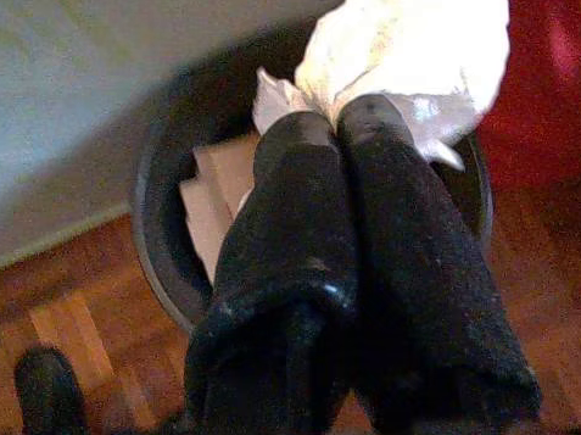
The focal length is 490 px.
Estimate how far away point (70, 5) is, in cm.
27.3
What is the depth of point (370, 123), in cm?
8.4
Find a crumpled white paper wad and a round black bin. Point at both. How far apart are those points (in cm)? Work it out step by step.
Crumpled white paper wad: at (412, 15), depth ≈ 11.3 cm
Round black bin: at (161, 235), depth ≈ 40.5 cm
Offset across the image ≈ 17.4 cm
Depth offset = 40.5 − 11.3 = 29.2 cm
Straight-line distance = √(offset across the image² + depth offset²) = √(17.4² + 29.2²) = 34.0 cm
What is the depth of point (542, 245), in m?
0.685
